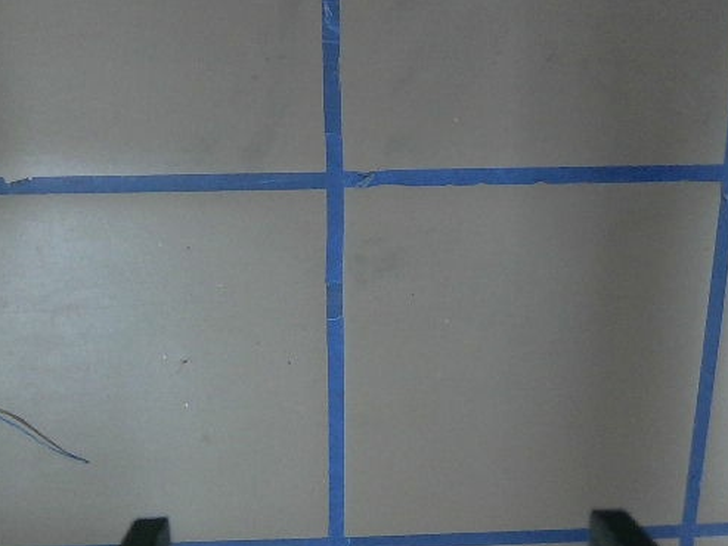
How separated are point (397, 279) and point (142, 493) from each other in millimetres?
215

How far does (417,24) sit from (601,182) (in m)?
0.145

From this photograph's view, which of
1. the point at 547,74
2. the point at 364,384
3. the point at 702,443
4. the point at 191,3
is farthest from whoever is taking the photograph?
the point at 702,443

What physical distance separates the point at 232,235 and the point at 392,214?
9.6cm

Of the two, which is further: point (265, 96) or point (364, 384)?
point (364, 384)

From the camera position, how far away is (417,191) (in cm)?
40.8

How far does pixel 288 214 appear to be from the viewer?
40.4 cm

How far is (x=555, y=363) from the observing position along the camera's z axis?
0.440m

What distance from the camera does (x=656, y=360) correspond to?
1.461 feet

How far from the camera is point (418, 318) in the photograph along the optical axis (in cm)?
42.5

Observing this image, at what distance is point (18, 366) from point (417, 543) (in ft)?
0.923

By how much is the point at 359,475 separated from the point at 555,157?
0.235 meters

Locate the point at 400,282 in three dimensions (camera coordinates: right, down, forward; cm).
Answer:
(2.2, 0.6, 41.9)

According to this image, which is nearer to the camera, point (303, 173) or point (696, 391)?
point (303, 173)

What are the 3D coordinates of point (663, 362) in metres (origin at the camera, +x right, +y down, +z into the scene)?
(0.192, 0.057, 0.446)

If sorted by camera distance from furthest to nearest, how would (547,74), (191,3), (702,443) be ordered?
(702,443)
(547,74)
(191,3)

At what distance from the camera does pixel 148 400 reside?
1.380 ft

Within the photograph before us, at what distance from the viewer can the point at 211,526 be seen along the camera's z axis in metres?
0.443

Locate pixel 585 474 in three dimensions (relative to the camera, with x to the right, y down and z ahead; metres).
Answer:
(0.146, 0.134, 0.458)

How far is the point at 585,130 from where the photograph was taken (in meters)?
0.410

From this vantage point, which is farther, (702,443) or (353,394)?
(702,443)

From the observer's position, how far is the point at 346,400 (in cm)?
43.3

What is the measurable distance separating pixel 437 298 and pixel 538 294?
63 millimetres
